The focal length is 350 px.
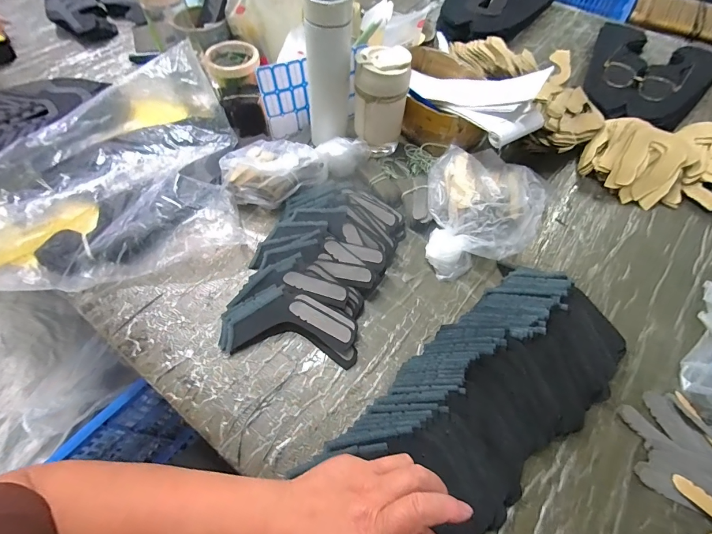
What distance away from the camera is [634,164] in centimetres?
56.5

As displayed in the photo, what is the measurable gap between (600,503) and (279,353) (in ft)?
1.224

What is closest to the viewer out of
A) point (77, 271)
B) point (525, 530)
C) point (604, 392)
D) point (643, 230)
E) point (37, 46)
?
point (525, 530)

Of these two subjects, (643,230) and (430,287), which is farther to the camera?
(643,230)

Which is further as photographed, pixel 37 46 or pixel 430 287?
pixel 37 46

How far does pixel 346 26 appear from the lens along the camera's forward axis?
46.5 centimetres

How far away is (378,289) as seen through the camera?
483 millimetres

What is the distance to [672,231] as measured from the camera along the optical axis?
0.538 metres

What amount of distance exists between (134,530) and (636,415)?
0.495 m

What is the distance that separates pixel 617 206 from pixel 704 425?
1.087ft

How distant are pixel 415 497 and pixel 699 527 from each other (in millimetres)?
327

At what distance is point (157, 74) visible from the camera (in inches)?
21.04

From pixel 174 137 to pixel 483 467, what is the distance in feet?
2.050

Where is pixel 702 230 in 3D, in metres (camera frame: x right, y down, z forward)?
(0.528, -0.056, 0.537)

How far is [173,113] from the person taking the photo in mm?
659

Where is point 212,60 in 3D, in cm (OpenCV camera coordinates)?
(-26.2, -37.8, 64.4)

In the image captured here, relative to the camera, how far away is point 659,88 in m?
0.632

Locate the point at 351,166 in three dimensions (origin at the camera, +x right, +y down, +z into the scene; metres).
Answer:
(-0.008, -0.164, 0.574)

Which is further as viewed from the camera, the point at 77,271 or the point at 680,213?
the point at 680,213

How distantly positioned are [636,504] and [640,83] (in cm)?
69.4

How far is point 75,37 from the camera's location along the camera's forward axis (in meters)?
0.761

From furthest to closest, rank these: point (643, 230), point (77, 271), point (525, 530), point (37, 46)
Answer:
point (37, 46), point (643, 230), point (77, 271), point (525, 530)

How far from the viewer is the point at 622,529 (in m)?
0.345
